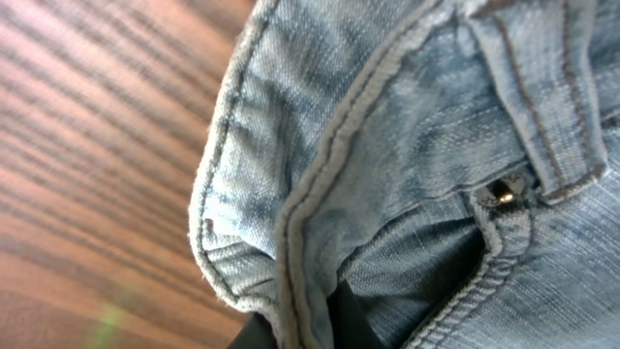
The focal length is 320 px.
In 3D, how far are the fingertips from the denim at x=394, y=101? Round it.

6 cm

